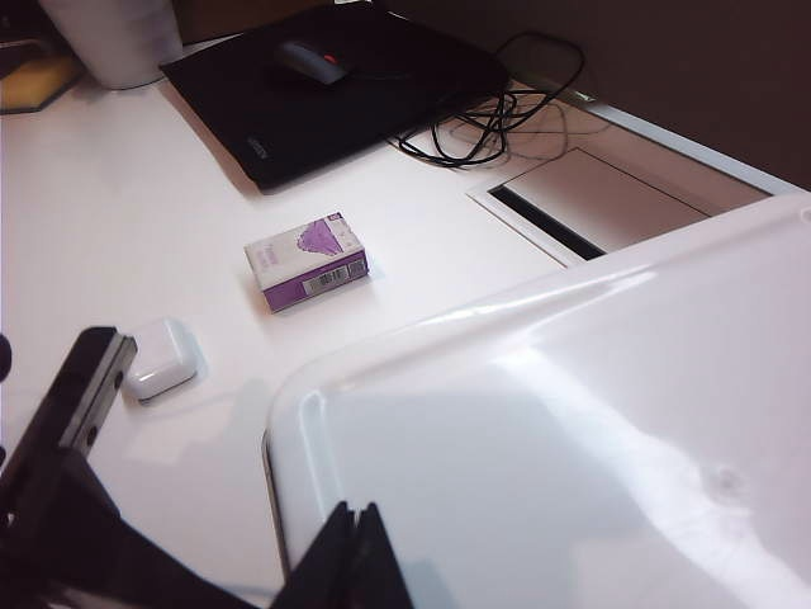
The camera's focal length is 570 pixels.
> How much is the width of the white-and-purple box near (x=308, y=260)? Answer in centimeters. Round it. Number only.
7
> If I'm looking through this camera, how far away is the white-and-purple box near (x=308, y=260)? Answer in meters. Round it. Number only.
0.40
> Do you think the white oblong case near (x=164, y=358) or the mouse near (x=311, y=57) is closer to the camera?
white oblong case
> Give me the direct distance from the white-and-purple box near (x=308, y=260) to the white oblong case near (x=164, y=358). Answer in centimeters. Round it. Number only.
11
